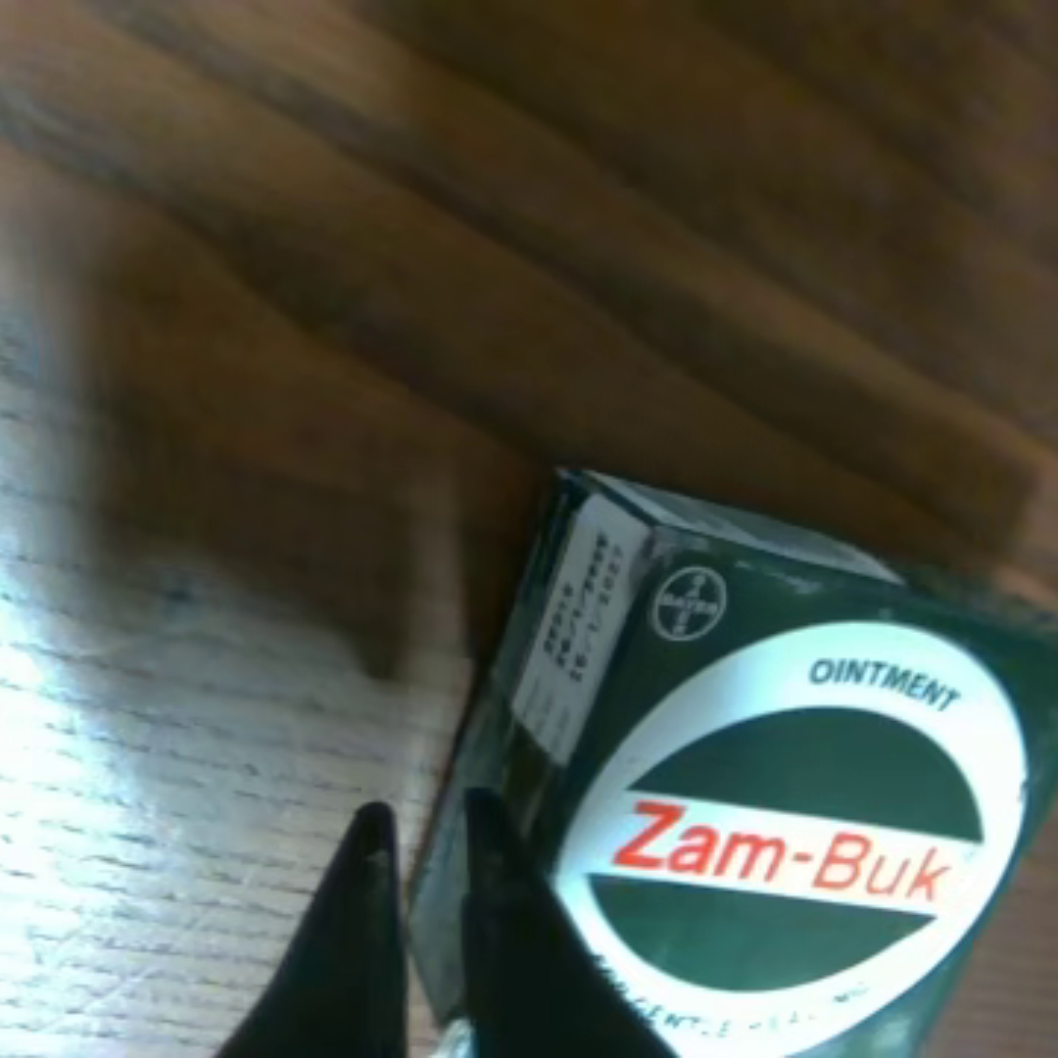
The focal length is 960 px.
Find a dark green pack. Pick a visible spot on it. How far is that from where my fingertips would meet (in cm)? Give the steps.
Where the fingertips would meet: pixel (397, 875), depth ≈ 9.5 cm
Dark green pack: pixel (783, 718), depth ≈ 9.1 cm
Forward = object depth - fingertip depth = 9.1 - 9.5 = -0.4 cm
Right of the fingertips ≈ 3.7 cm
Down from the fingertips ≈ -1.6 cm
Straight-line distance = sqrt(forward^2 + right^2 + down^2) = sqrt((-0.4)^2 + 3.7^2 + (-1.6)^2) = 4.1 cm
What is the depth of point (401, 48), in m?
0.090
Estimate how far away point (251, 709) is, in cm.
10.8
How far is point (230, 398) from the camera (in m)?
0.096
